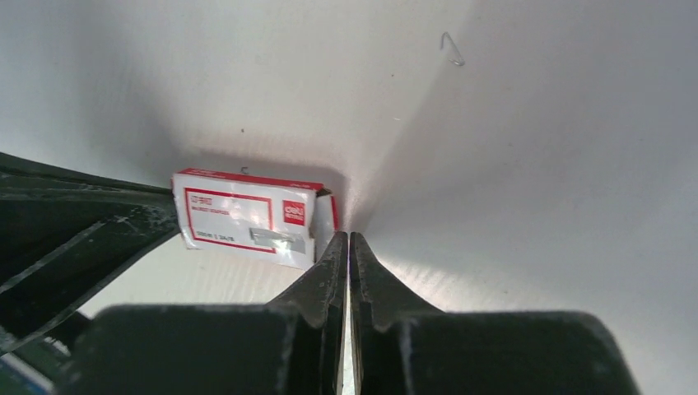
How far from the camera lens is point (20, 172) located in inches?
5.05

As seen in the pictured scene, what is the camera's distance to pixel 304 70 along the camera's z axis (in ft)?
0.458

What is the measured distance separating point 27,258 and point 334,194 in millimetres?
117

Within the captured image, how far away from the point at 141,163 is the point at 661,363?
0.242 metres

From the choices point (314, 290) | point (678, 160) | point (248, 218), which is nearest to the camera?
point (314, 290)

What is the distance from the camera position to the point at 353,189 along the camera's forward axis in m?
0.148

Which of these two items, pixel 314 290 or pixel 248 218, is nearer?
pixel 314 290

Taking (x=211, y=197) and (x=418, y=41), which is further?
(x=211, y=197)

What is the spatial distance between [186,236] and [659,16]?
19.2 centimetres

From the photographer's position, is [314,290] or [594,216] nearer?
[314,290]

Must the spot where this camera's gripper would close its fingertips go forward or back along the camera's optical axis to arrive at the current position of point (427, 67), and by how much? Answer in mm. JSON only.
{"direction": "back", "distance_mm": 24}

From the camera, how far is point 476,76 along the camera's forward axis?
12.2 centimetres

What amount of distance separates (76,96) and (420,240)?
0.186 metres

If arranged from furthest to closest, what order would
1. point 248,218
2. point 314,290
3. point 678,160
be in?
point 248,218 > point 678,160 > point 314,290

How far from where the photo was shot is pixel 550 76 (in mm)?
115

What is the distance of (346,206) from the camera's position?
152 millimetres

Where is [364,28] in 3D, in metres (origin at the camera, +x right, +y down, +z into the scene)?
(0.004, -0.062, 0.128)

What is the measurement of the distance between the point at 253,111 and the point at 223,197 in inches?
1.53

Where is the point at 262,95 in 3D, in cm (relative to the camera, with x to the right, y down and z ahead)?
(-3.8, -4.3, 14.8)

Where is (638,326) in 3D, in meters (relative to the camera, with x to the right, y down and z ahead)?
(0.106, 0.048, 0.130)

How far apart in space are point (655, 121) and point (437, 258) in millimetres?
86

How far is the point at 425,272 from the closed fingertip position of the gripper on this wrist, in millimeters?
36

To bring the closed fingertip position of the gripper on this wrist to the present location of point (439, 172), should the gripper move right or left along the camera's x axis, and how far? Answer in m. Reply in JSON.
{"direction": "right", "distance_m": 0.035}

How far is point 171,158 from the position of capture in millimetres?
172

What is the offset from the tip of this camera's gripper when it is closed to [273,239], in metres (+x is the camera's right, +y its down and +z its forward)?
(-0.032, 0.001, 0.002)

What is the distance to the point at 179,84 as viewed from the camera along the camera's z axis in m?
0.159

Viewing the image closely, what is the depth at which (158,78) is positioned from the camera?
161 millimetres
